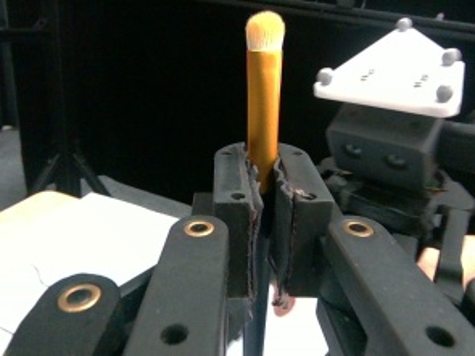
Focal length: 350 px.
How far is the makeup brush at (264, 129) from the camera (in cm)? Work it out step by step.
Real size ≈ 4.7 cm
Endpoints: (264, 12), (264, 194)
Apparent size = 194 − 12 = 182 px
Distance = focal length × real size / apparent size = 350 × 4.7 / 182 = 9.0 cm
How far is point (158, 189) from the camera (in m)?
1.502
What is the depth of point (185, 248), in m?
0.067
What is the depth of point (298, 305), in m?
0.420
